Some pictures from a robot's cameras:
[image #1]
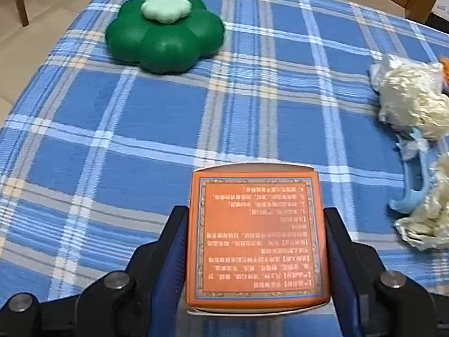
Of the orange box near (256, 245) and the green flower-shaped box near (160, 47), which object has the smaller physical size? orange box
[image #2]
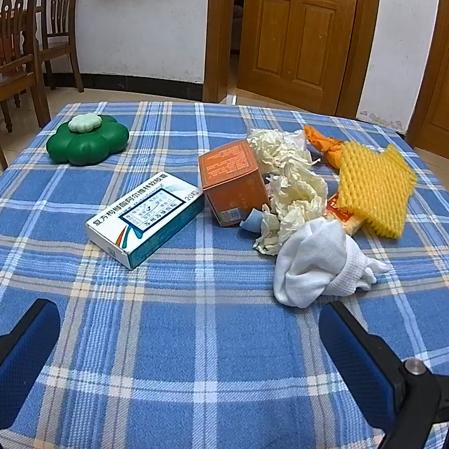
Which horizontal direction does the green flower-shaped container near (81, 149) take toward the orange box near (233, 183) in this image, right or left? right
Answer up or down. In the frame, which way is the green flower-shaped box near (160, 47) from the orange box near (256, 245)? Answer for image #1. up
